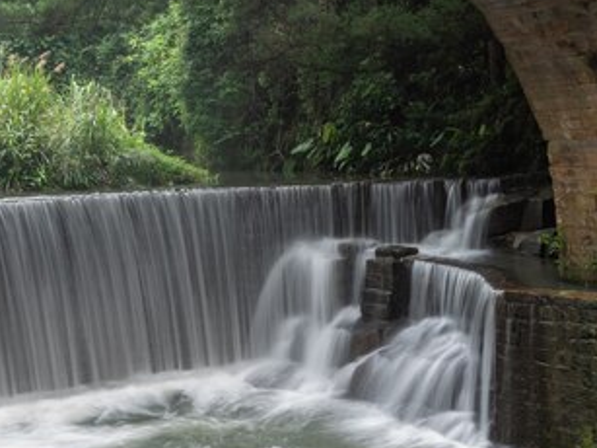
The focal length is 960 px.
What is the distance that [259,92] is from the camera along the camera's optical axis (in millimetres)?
18690

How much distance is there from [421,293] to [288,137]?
9026 millimetres

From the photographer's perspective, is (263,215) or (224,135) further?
(224,135)

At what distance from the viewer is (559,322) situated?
24.9ft

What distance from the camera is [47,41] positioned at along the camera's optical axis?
2338 centimetres

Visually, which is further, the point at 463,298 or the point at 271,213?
the point at 271,213

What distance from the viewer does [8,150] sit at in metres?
14.5

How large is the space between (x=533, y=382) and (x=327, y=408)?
223cm

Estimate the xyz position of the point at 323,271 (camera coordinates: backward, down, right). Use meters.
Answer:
(-10.81, 0.53, 0.28)

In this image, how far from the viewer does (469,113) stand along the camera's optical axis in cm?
1391

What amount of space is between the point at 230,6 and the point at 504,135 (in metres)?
6.61

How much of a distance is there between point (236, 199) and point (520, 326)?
14.9ft

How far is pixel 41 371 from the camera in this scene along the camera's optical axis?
9814 mm

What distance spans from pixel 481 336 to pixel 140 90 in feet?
53.9

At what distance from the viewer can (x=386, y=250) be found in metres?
9.86

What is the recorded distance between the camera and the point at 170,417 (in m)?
9.20

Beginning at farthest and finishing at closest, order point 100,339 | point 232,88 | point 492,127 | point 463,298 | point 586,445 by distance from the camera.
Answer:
point 232,88, point 492,127, point 100,339, point 463,298, point 586,445

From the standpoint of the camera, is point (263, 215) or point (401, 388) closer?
point (401, 388)

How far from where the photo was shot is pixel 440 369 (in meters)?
8.58

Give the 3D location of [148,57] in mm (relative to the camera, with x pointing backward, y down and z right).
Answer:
(-23192, -4025, -3622)

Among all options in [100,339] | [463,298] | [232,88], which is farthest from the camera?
[232,88]

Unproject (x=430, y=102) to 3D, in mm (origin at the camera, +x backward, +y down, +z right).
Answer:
(-15191, -1928, 2096)

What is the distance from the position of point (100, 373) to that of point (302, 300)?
2359 millimetres
